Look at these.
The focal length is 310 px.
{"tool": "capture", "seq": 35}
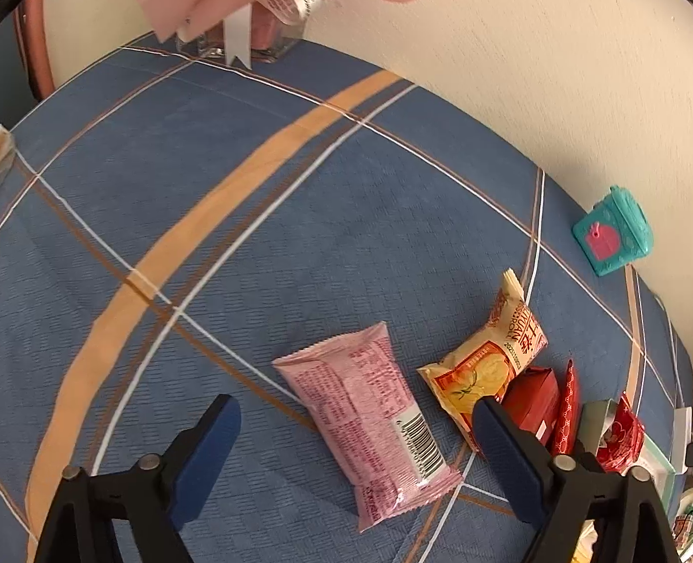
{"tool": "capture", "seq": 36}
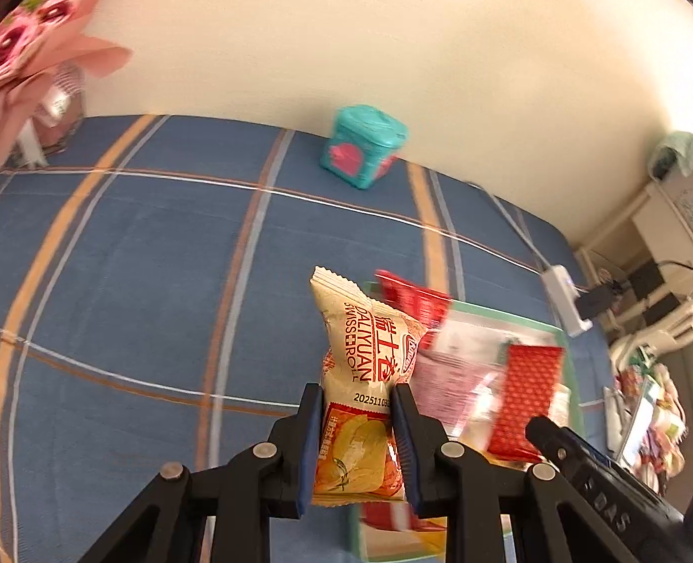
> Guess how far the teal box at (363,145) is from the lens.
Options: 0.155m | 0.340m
0.340m
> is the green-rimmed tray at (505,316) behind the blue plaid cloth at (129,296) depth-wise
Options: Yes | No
Yes
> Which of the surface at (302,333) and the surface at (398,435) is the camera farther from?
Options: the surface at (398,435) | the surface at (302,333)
the surface at (302,333)
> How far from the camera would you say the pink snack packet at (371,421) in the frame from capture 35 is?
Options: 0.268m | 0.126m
0.126m
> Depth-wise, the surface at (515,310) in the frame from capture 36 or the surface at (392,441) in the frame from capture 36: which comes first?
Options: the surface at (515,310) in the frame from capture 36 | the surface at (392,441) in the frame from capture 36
the surface at (392,441) in the frame from capture 36
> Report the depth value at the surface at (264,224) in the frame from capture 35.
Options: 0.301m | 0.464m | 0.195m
0.195m
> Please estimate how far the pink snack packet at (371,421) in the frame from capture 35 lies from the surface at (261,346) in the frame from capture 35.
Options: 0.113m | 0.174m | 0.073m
0.073m
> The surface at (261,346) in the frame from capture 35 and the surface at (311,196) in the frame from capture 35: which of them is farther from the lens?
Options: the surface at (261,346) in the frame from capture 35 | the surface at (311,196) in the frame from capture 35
the surface at (311,196) in the frame from capture 35
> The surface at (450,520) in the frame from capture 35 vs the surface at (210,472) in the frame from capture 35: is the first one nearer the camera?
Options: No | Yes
No
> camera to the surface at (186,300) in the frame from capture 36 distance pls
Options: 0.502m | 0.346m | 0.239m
0.239m
